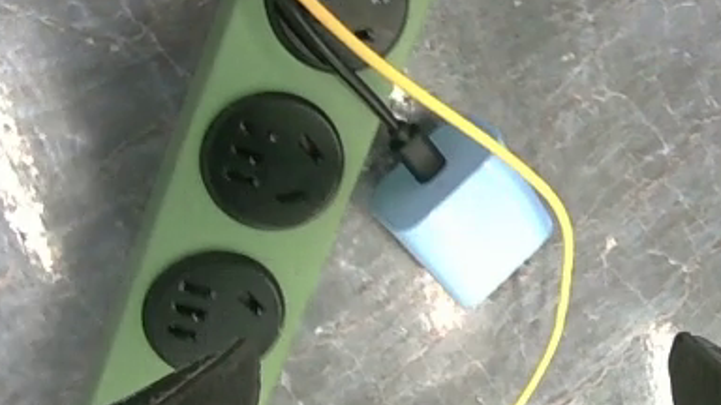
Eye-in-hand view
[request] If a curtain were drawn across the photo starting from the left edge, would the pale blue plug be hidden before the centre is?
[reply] No
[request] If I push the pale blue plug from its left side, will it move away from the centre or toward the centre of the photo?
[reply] Away from the centre
